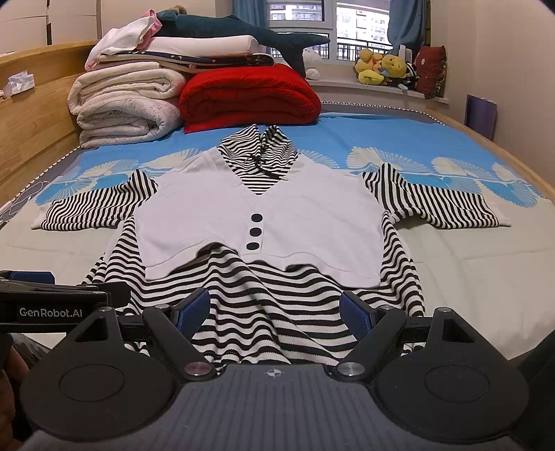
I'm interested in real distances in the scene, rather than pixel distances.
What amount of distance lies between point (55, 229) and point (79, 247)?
0.150 m

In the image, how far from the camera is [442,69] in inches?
44.09

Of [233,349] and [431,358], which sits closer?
[431,358]

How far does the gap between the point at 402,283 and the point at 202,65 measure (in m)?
1.079

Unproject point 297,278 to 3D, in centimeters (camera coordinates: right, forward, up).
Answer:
(3.1, 34.2, -6.0)

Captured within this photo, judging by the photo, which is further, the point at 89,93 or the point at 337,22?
the point at 337,22

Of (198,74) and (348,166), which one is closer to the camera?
(348,166)

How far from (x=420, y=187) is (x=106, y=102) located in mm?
1191

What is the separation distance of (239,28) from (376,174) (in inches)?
36.45

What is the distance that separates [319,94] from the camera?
1335 millimetres

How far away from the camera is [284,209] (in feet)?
1.575

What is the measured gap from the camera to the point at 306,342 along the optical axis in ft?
0.807

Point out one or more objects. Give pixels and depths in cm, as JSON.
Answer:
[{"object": "red quilt", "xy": [250, 95], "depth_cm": 88.7}]

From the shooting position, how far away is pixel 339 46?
180.3 centimetres

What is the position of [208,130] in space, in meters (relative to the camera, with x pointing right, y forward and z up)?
(-0.260, 0.952, 0.404)

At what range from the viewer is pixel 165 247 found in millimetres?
393

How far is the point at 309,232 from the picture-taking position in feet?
1.380

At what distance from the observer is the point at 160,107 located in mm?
886
